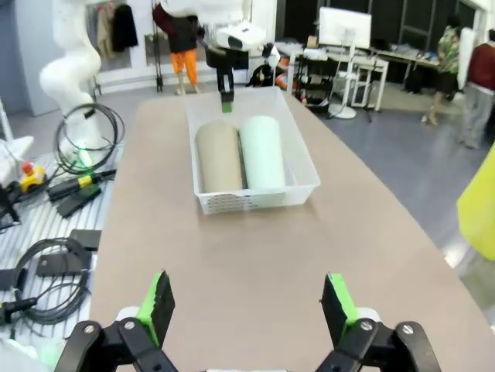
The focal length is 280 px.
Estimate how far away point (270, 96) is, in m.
0.617
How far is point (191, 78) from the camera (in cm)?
335.3
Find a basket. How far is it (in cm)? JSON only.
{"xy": [260, 101], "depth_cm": 62.4}
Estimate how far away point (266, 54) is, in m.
0.511
